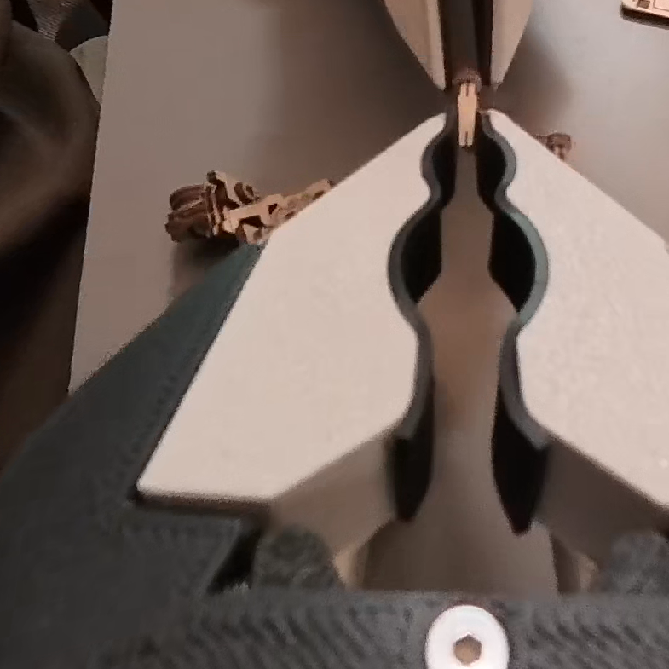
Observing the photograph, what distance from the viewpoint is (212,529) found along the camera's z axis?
7.0cm

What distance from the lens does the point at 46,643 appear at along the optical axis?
6.6 cm

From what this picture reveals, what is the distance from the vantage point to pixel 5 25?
0.880 ft

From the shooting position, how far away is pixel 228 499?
0.072 meters
